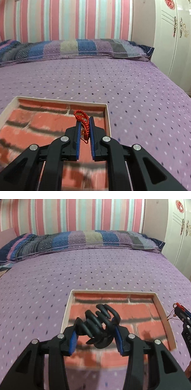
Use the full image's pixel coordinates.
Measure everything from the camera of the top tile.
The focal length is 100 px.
The distance from the camera to the point at x=107, y=18 is 115.5 cm.
The distance from the camera to the purple dotted bedspread at pixel x=140, y=97 is 40.1 cm.
The distance from the camera to the point at x=155, y=27 is 74.7 cm.
The distance from the camera to the point at x=89, y=11 is 106.3 cm.
The distance from the camera to the point at x=128, y=15 is 112.6 cm.
The distance from the camera to the point at x=101, y=136 is 8.0 cm.
The camera is separated from the point at x=96, y=69 by 63.6 cm.
